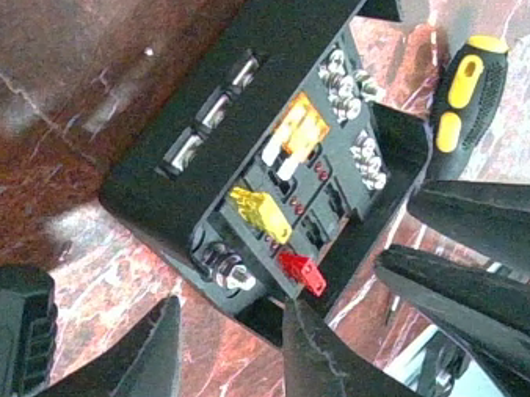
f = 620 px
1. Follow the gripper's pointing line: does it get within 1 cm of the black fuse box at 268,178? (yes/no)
No.
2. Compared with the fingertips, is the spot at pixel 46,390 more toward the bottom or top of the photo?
Bottom.
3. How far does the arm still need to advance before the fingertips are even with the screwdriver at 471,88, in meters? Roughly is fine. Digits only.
0.13
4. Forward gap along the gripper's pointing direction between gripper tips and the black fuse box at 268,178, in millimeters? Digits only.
29
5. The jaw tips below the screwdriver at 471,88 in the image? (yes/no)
Yes.
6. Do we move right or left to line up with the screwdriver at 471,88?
right
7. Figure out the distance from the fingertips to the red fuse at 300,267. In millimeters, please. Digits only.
39
